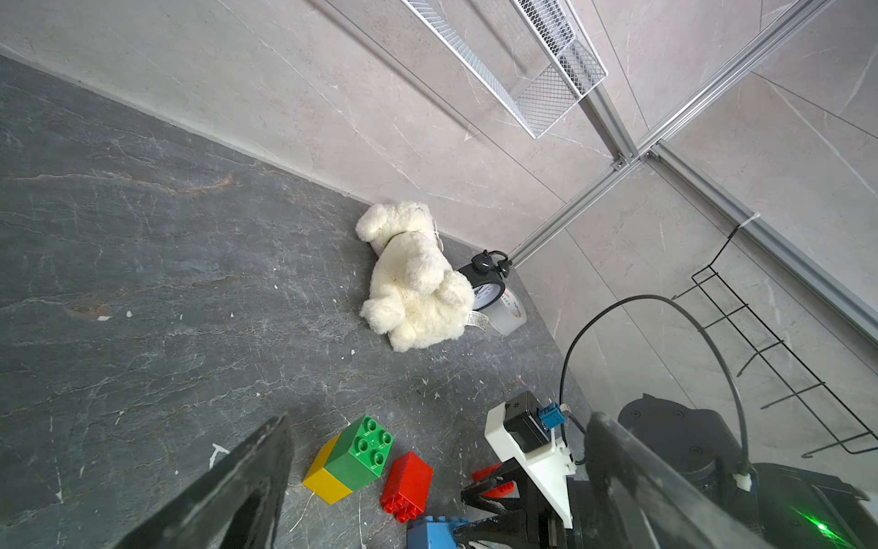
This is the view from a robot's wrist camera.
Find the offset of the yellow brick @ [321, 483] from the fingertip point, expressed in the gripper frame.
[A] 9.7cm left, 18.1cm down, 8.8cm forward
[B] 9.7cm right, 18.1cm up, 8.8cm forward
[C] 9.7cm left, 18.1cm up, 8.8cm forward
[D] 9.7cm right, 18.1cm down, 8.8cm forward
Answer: [A]
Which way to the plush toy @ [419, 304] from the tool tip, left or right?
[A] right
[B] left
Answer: [B]
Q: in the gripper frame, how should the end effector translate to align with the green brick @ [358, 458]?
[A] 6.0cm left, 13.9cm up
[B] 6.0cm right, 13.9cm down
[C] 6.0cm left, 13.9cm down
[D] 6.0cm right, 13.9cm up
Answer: [C]
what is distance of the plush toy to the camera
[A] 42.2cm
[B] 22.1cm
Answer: [A]
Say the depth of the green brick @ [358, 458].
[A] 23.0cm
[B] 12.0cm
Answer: [A]
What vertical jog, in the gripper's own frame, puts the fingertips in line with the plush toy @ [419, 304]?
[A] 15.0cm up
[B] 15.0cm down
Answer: [B]
